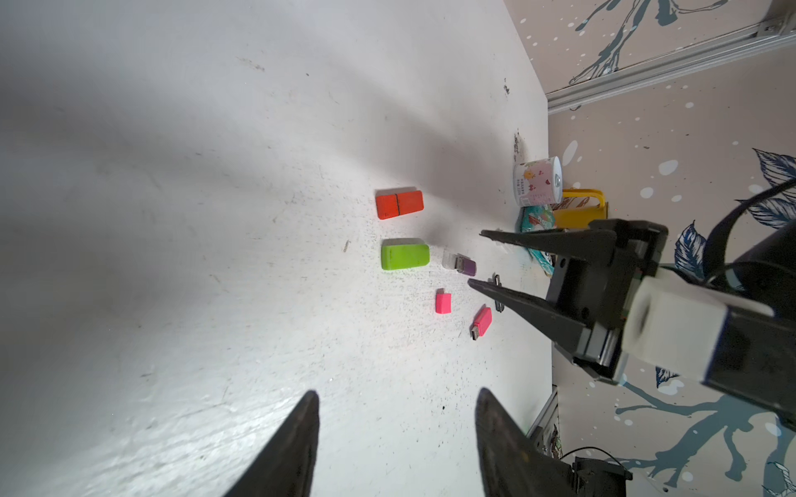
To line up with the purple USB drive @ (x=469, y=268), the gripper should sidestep right.
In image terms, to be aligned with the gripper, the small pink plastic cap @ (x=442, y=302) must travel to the left.
